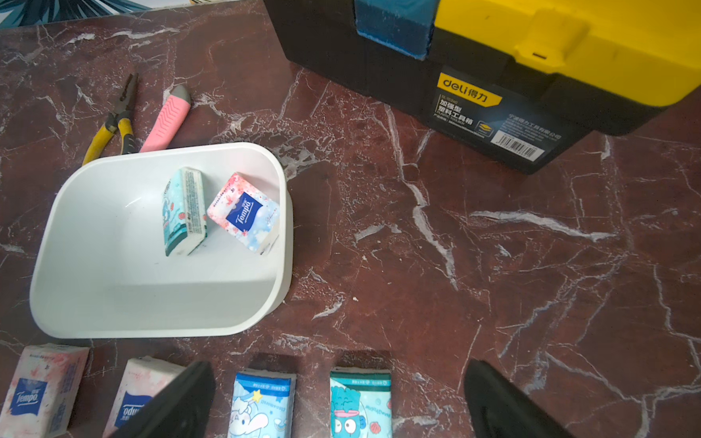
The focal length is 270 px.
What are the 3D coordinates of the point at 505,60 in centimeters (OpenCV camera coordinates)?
(10.3, -9.8, 18.4)

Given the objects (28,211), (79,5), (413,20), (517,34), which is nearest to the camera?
(517,34)

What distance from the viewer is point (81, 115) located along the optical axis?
0.370 meters

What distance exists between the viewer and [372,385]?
226 mm

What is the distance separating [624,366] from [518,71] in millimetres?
248

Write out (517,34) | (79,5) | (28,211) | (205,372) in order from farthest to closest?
1. (79,5)
2. (28,211)
3. (517,34)
4. (205,372)

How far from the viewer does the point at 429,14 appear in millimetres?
186

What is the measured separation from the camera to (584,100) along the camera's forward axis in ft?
0.584

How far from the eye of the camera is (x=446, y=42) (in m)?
0.195

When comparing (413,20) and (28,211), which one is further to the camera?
(28,211)

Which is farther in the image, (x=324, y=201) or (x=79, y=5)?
(x=79, y=5)

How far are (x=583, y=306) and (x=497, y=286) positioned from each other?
74mm

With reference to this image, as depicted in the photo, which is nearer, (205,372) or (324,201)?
(205,372)

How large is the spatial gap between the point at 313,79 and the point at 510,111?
23.5 cm

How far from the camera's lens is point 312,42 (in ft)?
0.975

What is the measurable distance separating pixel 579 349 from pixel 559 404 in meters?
0.048

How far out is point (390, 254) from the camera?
0.923 feet

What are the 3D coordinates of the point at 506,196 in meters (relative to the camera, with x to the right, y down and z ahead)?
(0.162, -0.022, 0.288)

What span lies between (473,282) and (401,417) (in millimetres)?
135

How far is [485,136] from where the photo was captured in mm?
271

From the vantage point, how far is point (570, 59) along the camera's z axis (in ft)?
0.538

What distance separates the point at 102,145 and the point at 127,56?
150mm

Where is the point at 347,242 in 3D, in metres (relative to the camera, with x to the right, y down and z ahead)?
(-0.005, 0.024, 0.288)
